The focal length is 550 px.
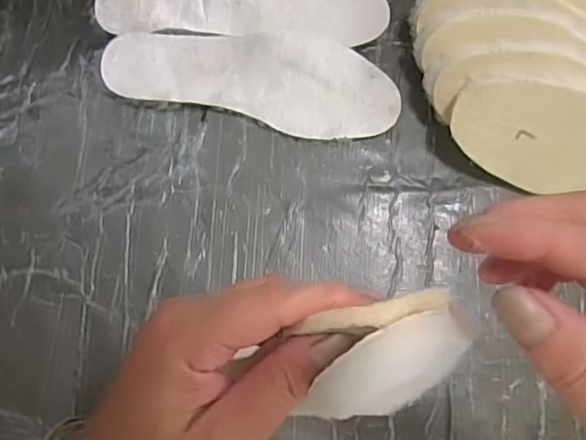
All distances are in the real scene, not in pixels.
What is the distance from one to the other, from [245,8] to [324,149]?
16.1 centimetres

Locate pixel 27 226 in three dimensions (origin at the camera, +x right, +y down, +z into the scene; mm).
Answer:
(-252, 6, 517)

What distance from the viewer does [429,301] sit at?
20.4 cm

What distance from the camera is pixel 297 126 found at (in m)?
0.523

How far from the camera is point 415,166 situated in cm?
53.4

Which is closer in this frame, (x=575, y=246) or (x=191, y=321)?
(x=575, y=246)

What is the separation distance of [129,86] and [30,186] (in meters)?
0.135

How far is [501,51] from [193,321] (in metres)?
0.393

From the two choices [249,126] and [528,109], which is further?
[249,126]

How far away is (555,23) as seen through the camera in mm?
478

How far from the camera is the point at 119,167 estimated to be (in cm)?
52.8

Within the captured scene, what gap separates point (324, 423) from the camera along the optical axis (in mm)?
494

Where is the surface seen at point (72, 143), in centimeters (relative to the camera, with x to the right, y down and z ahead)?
(-21.5, -7.5, 53.1)

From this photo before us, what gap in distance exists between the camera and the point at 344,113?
1.723 ft

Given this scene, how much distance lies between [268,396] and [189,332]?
3.8cm

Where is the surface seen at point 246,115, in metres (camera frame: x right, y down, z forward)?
(-0.045, -0.101, 0.529)

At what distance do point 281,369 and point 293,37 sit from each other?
15.40 inches

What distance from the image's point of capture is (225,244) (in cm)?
52.1

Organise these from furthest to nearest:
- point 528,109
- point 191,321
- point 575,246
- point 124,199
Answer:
point 124,199 > point 528,109 > point 191,321 > point 575,246

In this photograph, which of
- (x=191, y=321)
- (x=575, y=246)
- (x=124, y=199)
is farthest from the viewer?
(x=124, y=199)

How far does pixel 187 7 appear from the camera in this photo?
53.8 centimetres

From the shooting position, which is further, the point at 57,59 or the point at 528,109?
the point at 57,59

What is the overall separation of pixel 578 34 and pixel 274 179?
0.295 m
